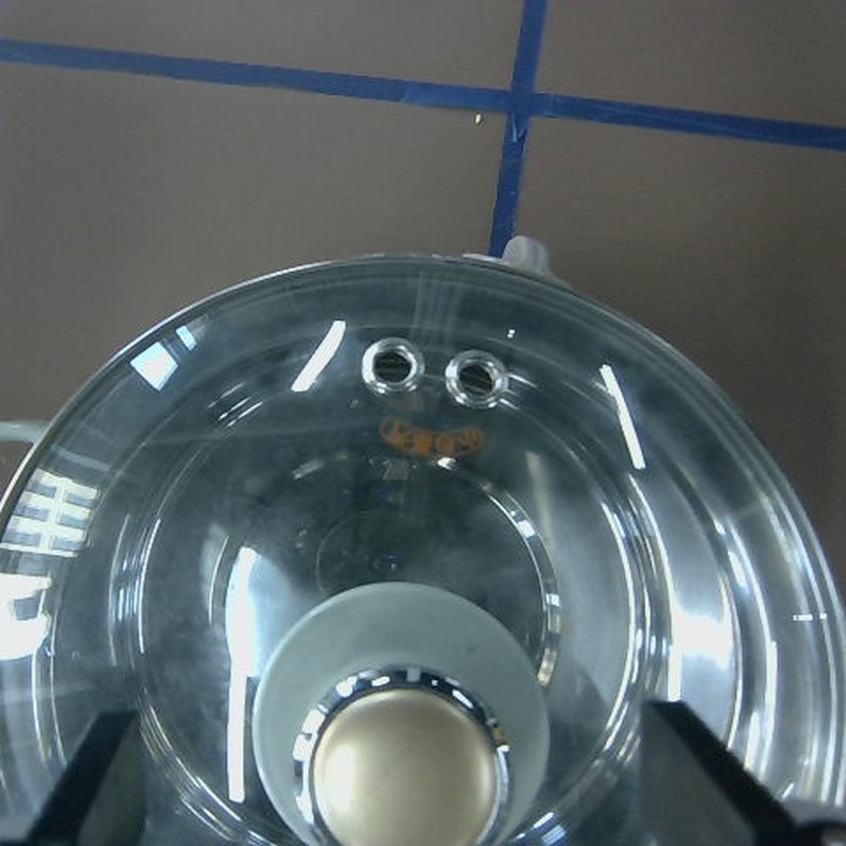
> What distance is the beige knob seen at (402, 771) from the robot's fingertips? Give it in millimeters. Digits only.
9
